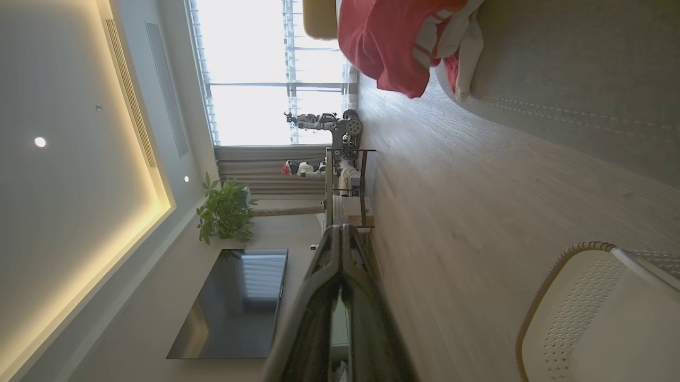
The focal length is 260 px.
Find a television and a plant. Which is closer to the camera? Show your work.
Television: pixel (227, 330), depth ≈ 225.2 cm
Plant: pixel (225, 213), depth ≈ 361.1 cm
Comparison: 225.2 < 361.1
Closer to the camera: television
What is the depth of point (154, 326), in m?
2.439
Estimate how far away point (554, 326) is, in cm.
40.4
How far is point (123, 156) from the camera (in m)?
2.921
